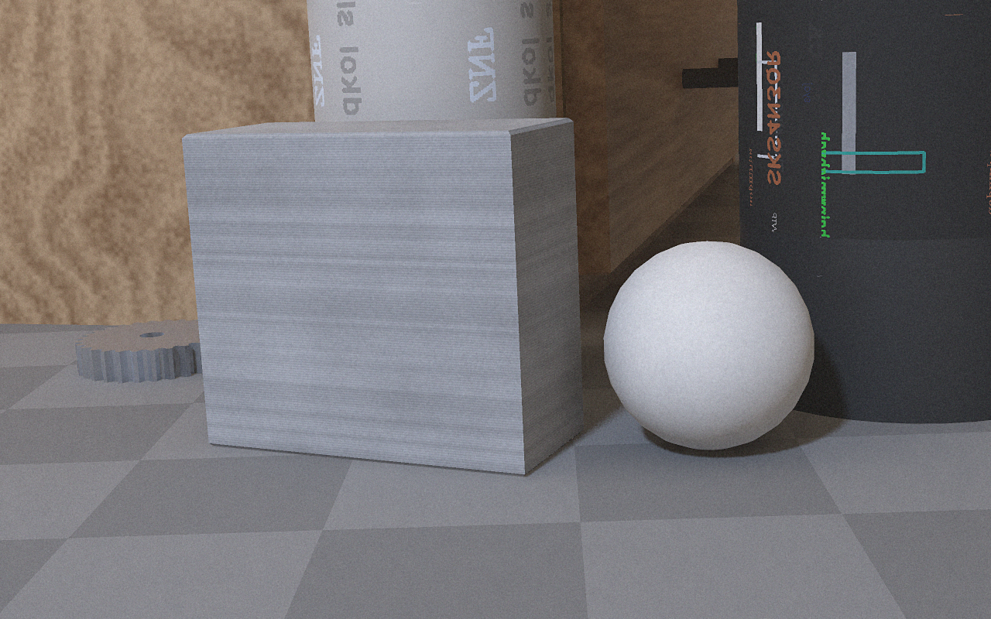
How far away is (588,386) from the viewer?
1.133ft

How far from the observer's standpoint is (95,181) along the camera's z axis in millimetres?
438

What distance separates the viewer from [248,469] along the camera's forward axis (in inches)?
11.48

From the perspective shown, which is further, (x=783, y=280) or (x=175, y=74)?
(x=175, y=74)

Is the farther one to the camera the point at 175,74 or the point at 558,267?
the point at 175,74

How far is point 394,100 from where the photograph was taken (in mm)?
322

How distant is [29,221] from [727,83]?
0.886ft

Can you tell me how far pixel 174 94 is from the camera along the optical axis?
0.425 metres

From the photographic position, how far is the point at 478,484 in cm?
27.5

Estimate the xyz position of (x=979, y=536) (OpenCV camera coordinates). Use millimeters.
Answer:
(81, 38, 236)

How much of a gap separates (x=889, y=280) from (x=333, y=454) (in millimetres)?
123

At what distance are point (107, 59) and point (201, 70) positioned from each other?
0.032 m

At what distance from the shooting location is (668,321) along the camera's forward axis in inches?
10.68

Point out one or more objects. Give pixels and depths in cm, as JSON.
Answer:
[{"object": "ball", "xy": [708, 345], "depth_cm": 26.8}, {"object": "box", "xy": [389, 289], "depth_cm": 28.2}]

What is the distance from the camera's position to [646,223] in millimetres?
480

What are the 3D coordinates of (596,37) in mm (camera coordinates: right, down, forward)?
(29, -79, 406)

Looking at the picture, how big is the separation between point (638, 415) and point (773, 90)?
80 mm

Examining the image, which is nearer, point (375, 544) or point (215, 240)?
point (375, 544)
